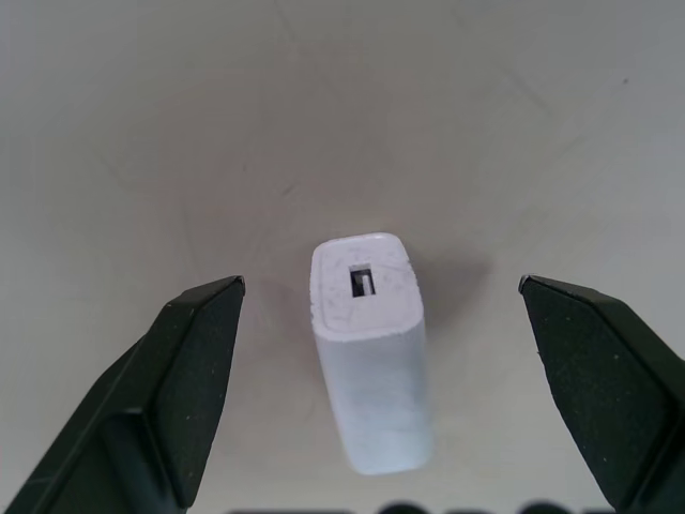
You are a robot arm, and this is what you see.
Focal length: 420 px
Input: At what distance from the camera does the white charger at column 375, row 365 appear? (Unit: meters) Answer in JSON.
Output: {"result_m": 0.085}
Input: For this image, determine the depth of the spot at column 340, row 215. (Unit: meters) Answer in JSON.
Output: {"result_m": 0.105}
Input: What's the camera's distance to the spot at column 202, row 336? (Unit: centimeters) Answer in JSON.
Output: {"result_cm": 7.7}
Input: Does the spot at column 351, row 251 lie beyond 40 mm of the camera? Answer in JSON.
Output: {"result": true}
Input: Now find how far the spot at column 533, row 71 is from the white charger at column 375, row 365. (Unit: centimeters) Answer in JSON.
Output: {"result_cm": 7.1}
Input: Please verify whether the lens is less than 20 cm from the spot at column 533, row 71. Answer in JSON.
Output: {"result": true}
